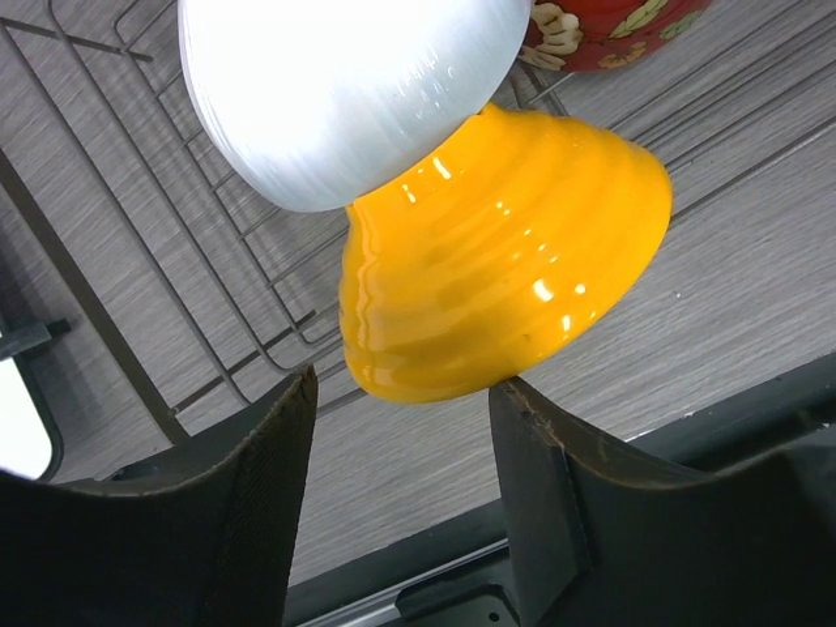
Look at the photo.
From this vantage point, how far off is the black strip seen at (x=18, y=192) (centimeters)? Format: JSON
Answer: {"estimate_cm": 32.9}
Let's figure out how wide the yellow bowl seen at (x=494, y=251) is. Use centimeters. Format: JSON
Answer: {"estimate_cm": 6.3}
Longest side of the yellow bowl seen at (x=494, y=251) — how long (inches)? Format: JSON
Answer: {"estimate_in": 4.4}
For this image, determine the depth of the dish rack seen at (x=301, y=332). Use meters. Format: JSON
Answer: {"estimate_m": 0.302}
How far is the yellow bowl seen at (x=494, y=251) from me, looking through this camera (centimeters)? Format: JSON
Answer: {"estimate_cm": 13.4}
